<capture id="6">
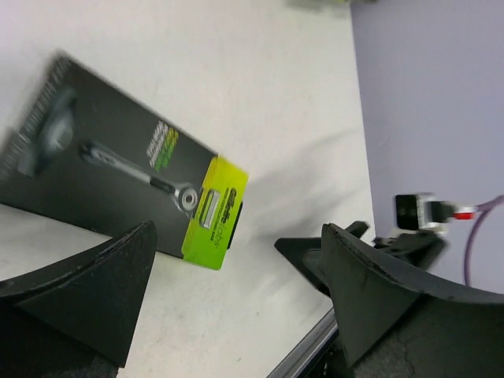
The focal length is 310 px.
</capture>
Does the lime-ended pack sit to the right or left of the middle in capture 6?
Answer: left
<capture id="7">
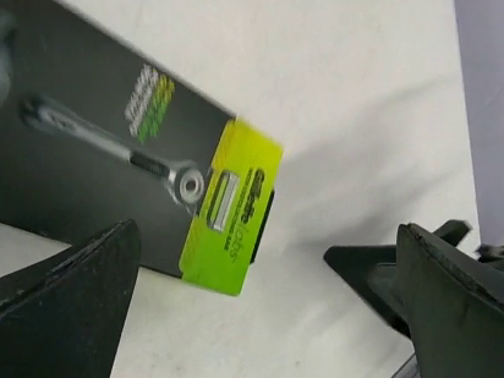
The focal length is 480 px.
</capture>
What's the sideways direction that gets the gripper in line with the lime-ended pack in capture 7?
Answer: left
